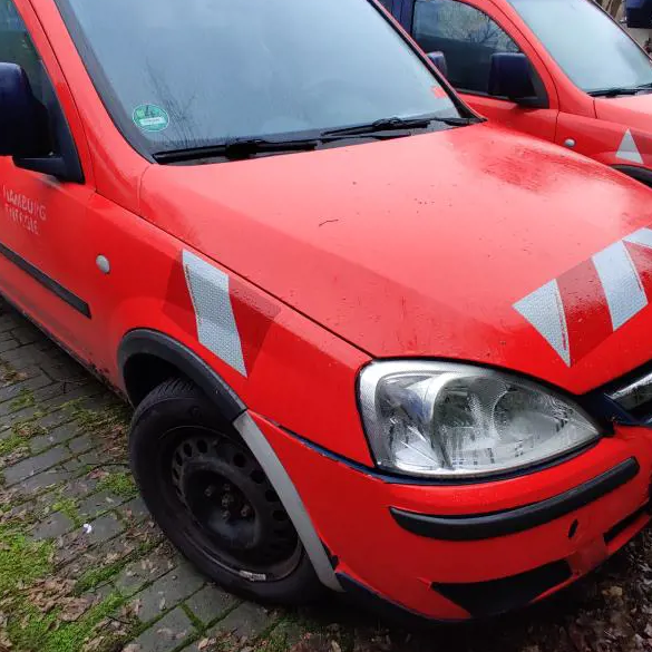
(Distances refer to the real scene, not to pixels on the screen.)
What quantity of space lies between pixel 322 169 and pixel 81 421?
1773mm

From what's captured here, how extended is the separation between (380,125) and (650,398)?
4.46 feet

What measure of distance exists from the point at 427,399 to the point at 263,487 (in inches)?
25.7

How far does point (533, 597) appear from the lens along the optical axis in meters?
1.50

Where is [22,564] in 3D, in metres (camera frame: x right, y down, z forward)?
(-1.04, 0.82, 2.21)

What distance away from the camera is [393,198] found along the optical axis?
5.93 feet

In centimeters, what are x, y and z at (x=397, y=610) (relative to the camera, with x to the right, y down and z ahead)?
(17, 69, 153)

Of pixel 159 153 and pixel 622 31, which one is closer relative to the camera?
pixel 159 153

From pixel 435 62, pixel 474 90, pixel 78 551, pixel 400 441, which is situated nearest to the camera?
pixel 400 441

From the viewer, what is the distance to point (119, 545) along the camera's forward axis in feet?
7.50

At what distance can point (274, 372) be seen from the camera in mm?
1506

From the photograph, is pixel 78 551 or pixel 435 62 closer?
pixel 78 551

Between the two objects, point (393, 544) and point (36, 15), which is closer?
point (393, 544)

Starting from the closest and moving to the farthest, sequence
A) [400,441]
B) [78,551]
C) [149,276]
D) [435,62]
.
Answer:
[400,441], [149,276], [78,551], [435,62]

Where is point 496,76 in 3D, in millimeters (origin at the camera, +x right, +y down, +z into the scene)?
(1115, -1632, 3980)

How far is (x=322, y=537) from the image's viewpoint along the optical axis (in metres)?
1.56

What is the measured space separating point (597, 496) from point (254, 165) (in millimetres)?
1323

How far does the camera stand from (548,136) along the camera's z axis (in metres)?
4.05

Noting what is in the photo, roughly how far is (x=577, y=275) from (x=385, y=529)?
784 mm

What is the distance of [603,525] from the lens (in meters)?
1.52

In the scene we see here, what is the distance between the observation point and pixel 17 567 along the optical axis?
2195mm

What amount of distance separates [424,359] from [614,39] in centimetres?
442

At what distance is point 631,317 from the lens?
152 centimetres
